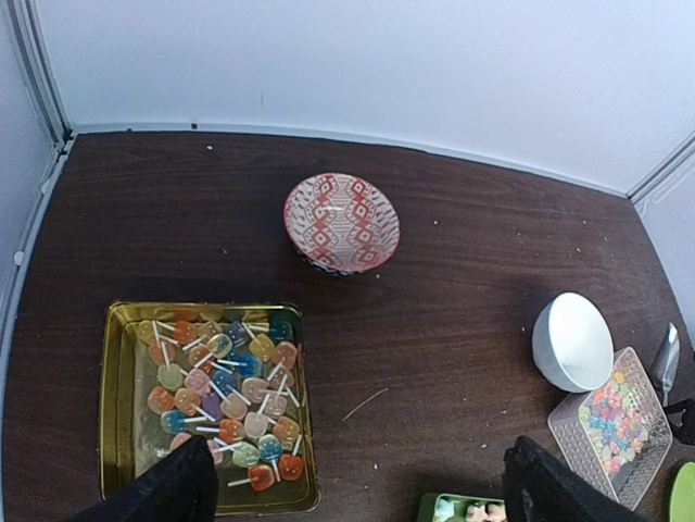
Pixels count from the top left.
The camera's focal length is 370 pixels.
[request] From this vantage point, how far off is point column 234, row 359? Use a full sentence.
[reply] Looking through the camera, point column 234, row 359 is about 309 millimetres away.
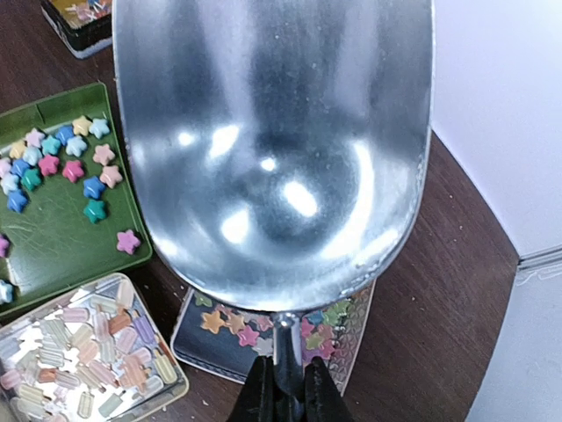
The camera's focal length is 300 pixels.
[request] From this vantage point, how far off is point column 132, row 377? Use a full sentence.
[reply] Looking through the camera, point column 132, row 377 is about 219 millimetres away.
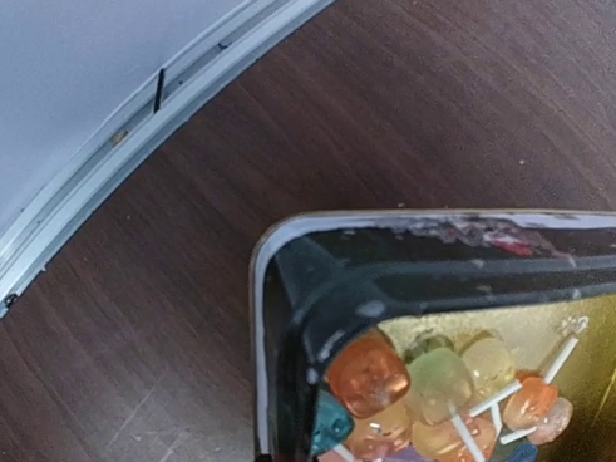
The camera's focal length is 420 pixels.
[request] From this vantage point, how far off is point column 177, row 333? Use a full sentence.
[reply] Looking through the camera, point column 177, row 333 is about 192 millimetres away.
